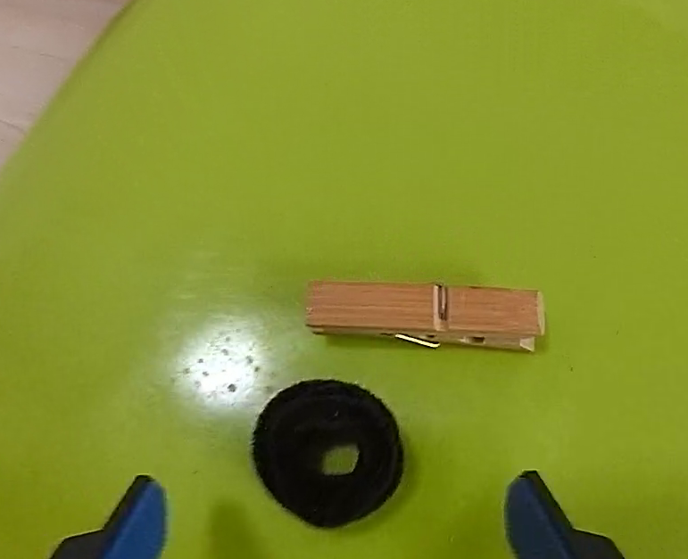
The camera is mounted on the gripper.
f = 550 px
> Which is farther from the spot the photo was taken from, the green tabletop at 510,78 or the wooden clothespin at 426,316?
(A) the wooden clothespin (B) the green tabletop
B
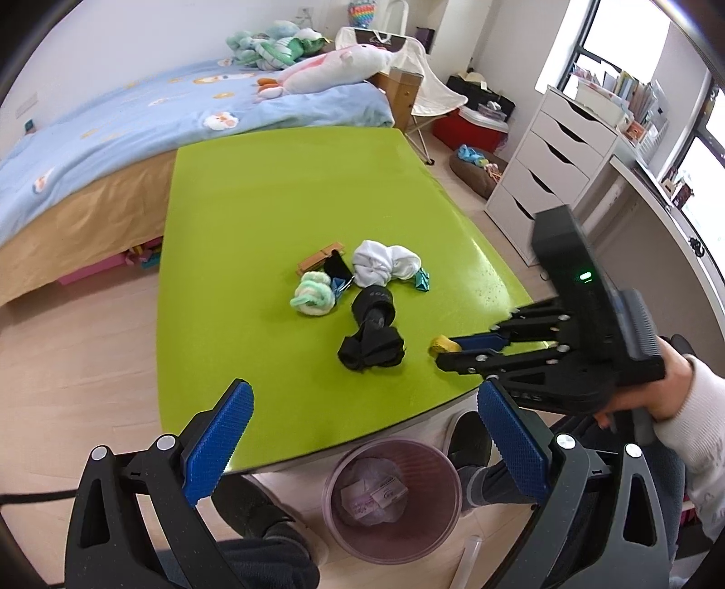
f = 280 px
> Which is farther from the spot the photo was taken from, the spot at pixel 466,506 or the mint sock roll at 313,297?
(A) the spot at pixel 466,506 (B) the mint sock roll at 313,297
A
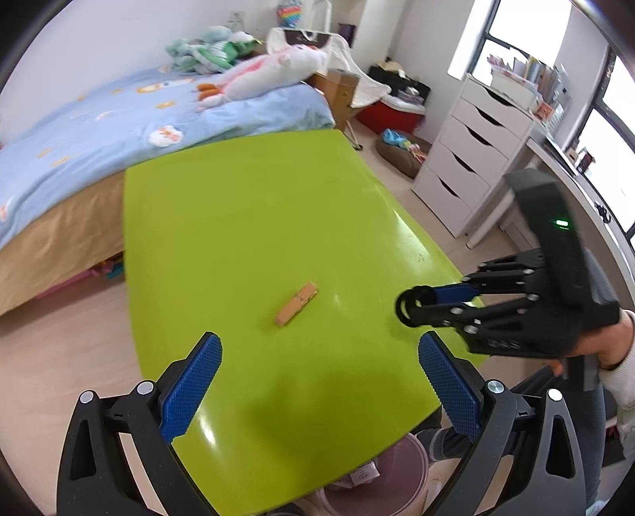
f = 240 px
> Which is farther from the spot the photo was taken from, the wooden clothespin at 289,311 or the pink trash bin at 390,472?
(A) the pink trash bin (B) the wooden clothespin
A
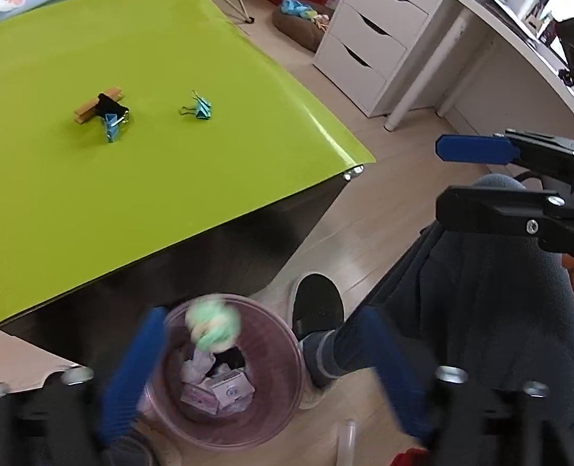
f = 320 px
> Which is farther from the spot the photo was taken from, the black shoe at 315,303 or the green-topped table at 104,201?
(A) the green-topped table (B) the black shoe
B
